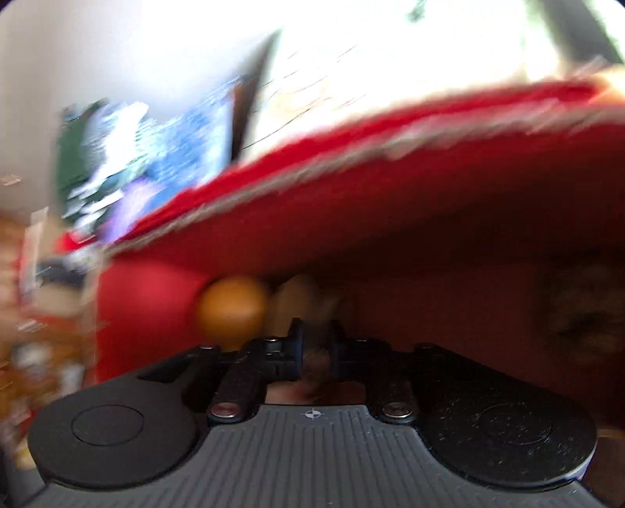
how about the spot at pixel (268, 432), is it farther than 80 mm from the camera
No
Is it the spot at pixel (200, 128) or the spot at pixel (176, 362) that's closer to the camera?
spot at pixel (176, 362)
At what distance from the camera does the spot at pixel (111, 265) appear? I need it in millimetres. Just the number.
178
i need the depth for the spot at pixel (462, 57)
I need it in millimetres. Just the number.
182
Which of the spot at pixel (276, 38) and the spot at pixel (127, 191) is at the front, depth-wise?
spot at pixel (276, 38)
